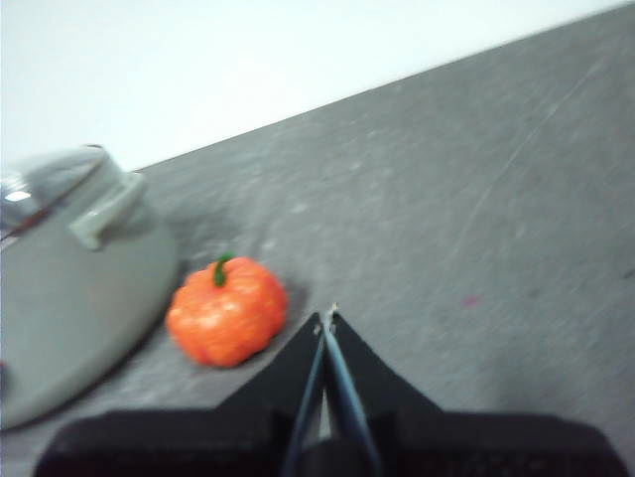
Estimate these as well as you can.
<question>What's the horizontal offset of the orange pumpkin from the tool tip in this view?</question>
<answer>Left 7cm</answer>
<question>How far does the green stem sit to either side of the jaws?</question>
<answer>Left 8cm</answer>
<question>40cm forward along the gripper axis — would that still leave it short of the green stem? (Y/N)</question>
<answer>N</answer>
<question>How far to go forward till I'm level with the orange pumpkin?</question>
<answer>Approx. 15cm</answer>
